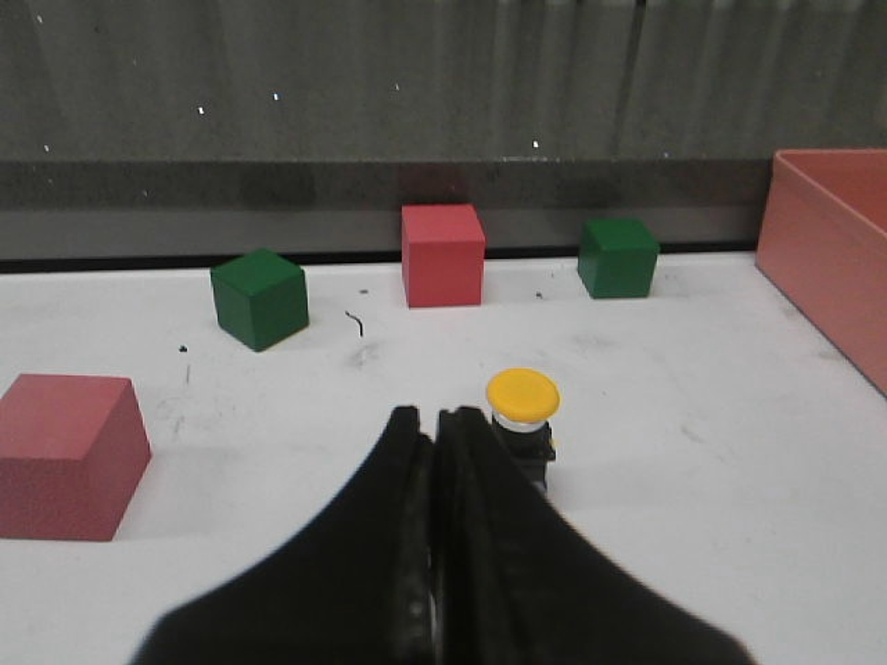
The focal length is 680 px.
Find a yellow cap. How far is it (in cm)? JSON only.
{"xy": [521, 394], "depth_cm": 34.7}
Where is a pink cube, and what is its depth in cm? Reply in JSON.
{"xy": [75, 453], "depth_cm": 32.1}
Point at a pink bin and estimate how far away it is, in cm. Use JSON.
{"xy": [823, 234], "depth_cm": 51.8}
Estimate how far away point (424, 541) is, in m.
0.081
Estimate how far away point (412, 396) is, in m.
0.452
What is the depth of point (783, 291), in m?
0.576
